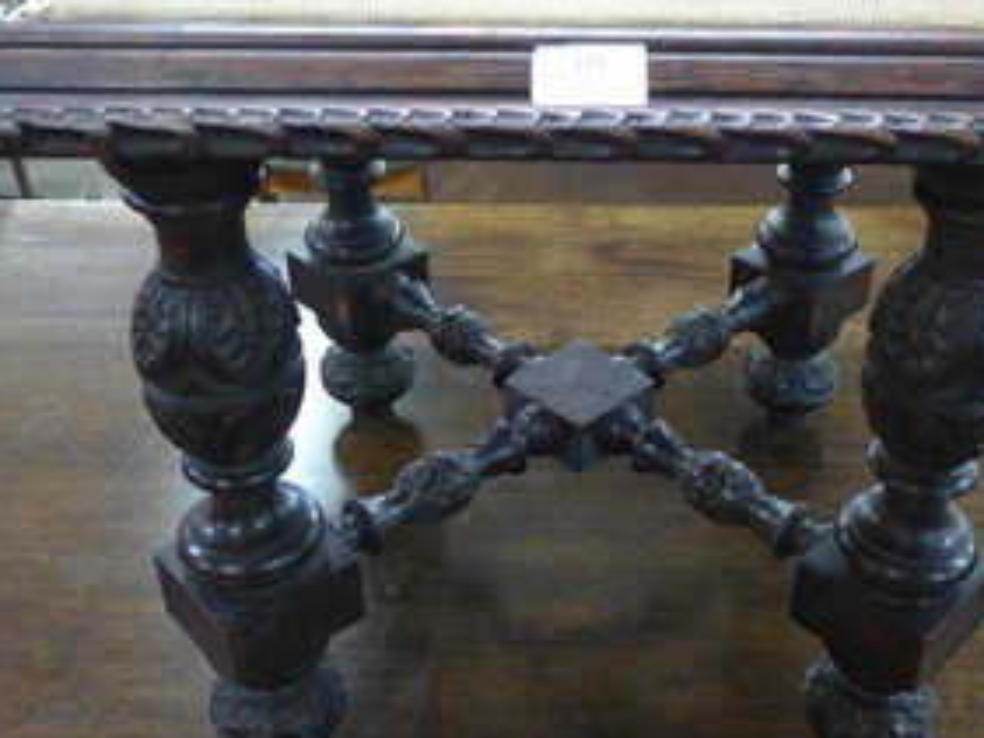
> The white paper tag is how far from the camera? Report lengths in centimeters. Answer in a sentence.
It's roughly 59.6 cm from the lens.
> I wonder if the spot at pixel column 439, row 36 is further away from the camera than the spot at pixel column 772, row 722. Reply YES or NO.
NO
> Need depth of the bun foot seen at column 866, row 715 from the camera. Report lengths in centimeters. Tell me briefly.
Depth: 75.0 cm.
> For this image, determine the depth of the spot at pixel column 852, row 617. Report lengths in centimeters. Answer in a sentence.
It's 72.9 cm away.
